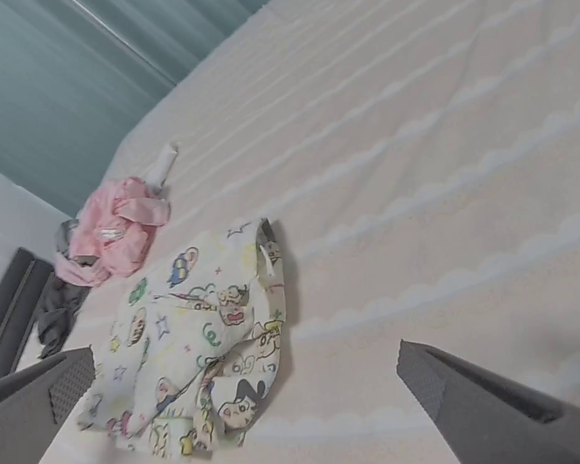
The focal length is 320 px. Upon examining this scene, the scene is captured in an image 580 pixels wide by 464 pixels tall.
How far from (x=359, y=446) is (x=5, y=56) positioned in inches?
89.89

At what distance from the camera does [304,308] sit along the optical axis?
280mm

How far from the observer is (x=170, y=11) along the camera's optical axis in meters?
1.246

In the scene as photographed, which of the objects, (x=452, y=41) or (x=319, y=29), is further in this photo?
(x=319, y=29)

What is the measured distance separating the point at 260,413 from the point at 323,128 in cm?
31.5

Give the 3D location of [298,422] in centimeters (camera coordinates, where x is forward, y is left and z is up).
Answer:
(22.5, -1.0, -14.0)

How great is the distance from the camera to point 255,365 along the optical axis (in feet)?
0.842

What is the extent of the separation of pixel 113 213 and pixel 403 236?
1.647 ft

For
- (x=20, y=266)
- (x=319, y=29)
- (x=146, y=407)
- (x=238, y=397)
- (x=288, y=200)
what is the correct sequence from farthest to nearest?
1. (x=20, y=266)
2. (x=319, y=29)
3. (x=288, y=200)
4. (x=146, y=407)
5. (x=238, y=397)

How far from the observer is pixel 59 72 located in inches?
55.00

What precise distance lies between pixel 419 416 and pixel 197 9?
1.645m

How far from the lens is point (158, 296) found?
1.068 ft

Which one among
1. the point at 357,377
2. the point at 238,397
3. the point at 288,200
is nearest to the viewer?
the point at 357,377

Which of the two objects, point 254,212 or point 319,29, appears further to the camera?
point 319,29

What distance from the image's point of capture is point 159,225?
571 mm

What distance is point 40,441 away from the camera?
5.7 cm

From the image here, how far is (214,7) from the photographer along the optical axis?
4.125ft

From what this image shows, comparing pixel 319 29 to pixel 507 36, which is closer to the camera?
pixel 507 36

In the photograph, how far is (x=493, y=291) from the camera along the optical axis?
0.190 meters

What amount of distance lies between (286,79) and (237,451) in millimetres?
546

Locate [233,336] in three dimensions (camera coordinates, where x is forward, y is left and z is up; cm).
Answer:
(28.1, 4.8, -9.3)

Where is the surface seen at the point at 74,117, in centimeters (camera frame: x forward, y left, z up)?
(164.1, 132.2, 69.0)

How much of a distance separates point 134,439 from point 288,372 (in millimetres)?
203
